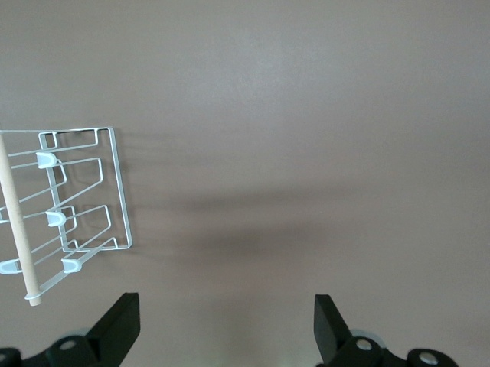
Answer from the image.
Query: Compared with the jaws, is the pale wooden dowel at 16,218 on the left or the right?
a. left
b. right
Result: a. left
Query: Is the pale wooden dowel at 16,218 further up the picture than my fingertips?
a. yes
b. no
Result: a. yes
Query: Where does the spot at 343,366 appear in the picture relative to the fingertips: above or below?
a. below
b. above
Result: a. below
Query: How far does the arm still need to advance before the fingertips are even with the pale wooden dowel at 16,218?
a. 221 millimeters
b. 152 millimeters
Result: a. 221 millimeters
